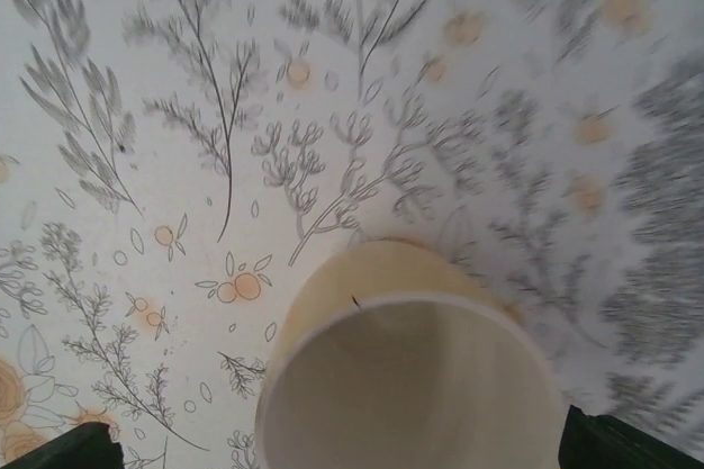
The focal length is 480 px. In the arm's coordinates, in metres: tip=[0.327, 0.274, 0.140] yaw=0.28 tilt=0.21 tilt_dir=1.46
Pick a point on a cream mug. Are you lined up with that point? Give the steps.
Cream mug: pixel (409, 415)
Spot straight below the gripper: (331, 280)
Gap right in the picture ≈ 0.029 m
Gap up in the picture ≈ -0.047 m
Picture right, in the arm's axes = (cos(yaw), sin(yaw)) = (cos(0.28), sin(0.28)) = (0.961, 0.276)
Picture up, in the arm's axes = (-sin(yaw), cos(yaw)) = (-0.276, 0.961)
Move = gap right × picture right + gap up × picture up = 0.029 × (0.961, 0.276) + (-0.047) × (-0.276, 0.961) = (0.041, -0.037) m
Target = tip + move = (0.327, 0.274) + (0.041, -0.037) = (0.368, 0.237) m
Distance to move = √(0.041² + (-0.037)²) = 0.055 m
Lined up (within 0.02 m)? 0.055 ≥ 0.02, so no
